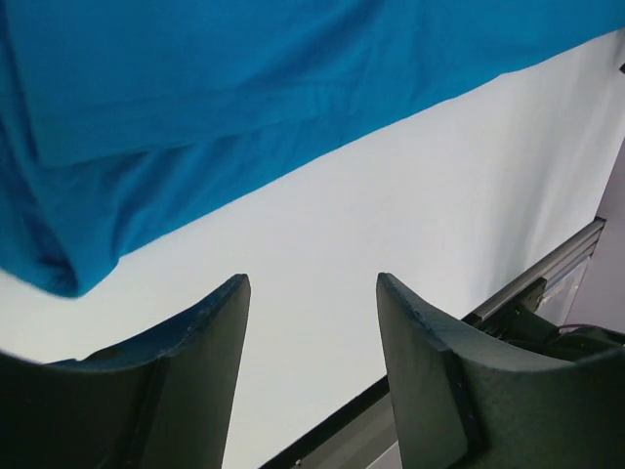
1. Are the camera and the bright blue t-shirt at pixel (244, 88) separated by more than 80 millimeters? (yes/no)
Yes.
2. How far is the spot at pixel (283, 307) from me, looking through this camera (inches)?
That's 11.0 inches.
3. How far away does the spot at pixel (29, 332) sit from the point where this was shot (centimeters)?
17.9 centimeters from the camera.
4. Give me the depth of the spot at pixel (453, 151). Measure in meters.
That's 0.330 meters.
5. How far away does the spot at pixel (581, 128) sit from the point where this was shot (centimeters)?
The camera is 47.5 centimeters from the spot at pixel (581, 128).
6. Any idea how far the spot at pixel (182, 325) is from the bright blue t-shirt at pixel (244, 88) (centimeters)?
The distance is about 13.4 centimeters.
